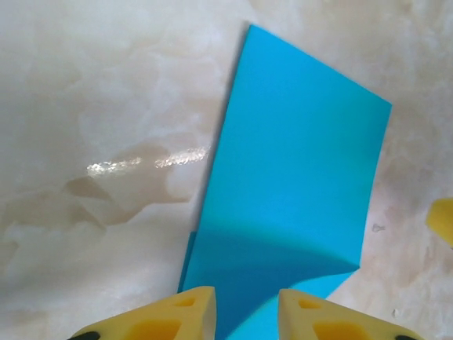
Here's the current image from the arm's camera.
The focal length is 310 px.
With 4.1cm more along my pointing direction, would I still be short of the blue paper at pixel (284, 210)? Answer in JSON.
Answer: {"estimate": true}
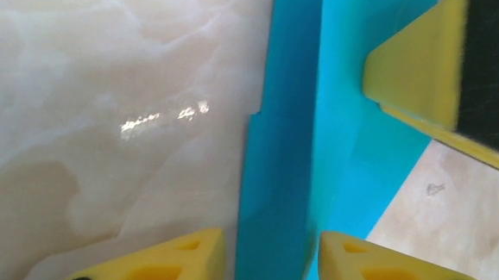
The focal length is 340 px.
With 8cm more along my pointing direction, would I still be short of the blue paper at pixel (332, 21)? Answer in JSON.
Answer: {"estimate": false}
